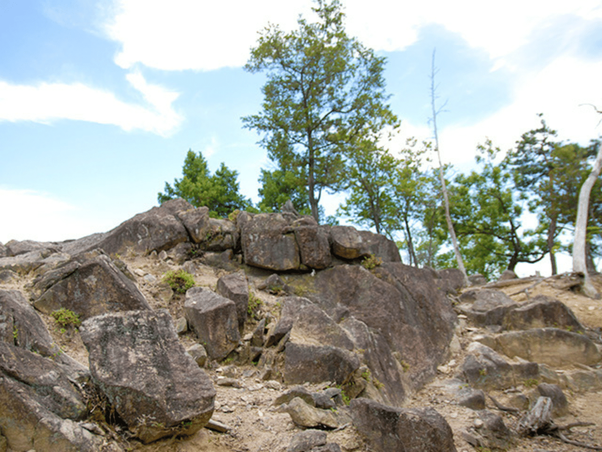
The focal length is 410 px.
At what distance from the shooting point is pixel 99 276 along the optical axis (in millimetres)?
6832

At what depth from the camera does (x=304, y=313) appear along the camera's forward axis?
8.25 m

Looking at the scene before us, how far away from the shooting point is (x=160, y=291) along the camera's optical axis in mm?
8547

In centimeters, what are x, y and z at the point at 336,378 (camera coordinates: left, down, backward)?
(-60, 255, -692)

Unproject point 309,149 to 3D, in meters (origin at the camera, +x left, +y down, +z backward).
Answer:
(-0.49, -4.59, -24.72)

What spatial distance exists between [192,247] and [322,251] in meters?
3.51

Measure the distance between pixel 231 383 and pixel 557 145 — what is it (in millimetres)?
28502

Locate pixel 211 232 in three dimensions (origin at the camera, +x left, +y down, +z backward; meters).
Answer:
(2.48, 0.18, -11.52)

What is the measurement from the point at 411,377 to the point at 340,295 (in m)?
2.54

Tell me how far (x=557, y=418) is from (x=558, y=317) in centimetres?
476

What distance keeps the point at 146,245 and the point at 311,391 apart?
6.51m

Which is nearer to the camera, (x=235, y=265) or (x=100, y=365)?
(x=100, y=365)

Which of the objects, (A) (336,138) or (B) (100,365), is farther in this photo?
(A) (336,138)

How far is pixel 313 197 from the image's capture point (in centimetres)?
2381

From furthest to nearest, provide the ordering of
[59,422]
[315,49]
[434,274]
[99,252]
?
[315,49], [434,274], [99,252], [59,422]

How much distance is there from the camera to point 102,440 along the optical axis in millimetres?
3867

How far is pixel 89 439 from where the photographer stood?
3.78m

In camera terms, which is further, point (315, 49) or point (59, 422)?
point (315, 49)

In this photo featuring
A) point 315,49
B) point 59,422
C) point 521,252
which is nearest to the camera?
point 59,422

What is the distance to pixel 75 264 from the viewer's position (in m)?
6.95

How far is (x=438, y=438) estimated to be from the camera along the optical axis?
5.04m

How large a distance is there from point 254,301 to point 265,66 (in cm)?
1955

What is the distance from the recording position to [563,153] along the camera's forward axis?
84.4ft
